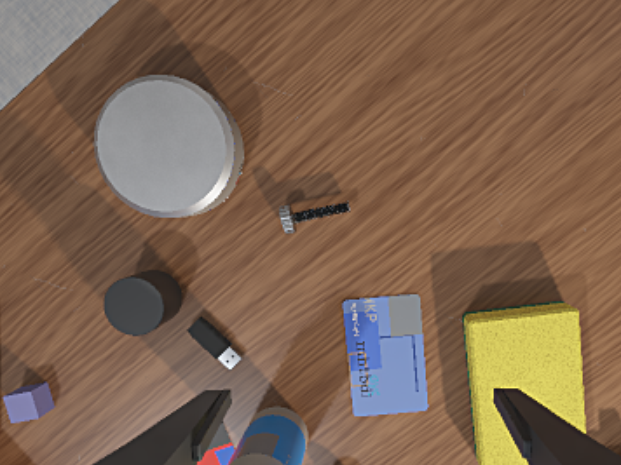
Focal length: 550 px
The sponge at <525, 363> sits 34.4 cm from the camera.
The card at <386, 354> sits 38.1 cm from the camera.
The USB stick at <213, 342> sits 38.5 cm from the camera.
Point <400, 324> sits 37.8 cm from the camera.
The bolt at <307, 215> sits 36.9 cm from the camera.
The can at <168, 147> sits 35.3 cm from the camera.
